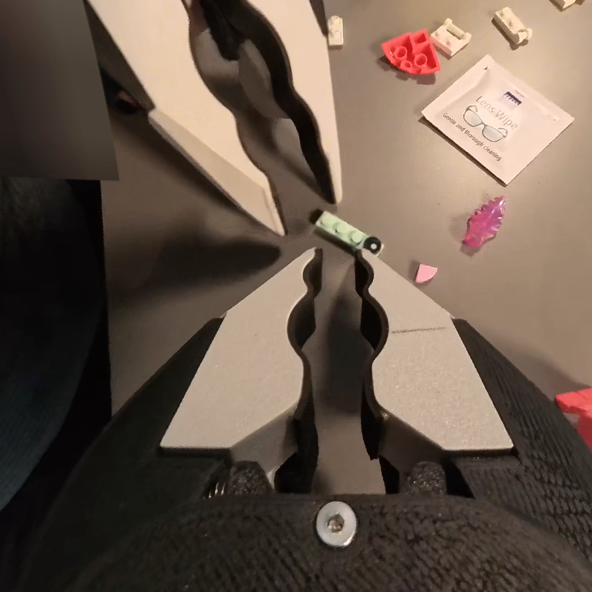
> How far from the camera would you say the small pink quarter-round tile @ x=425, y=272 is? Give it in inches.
5.7 inches
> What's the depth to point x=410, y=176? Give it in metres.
0.159 metres
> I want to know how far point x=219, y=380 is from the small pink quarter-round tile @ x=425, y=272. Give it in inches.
4.0 inches
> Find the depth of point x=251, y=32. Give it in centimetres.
13.0 centimetres
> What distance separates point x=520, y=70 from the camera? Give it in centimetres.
16.1 centimetres
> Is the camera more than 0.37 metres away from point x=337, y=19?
no
